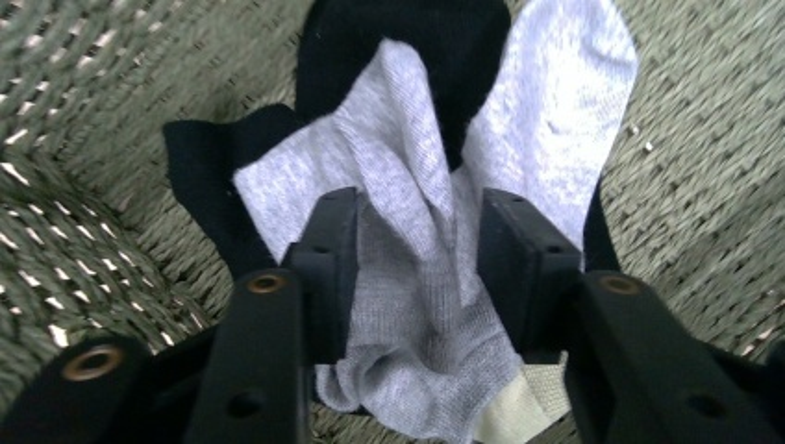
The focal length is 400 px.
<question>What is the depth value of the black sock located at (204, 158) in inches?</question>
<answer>Looks like 5.1 inches.</answer>
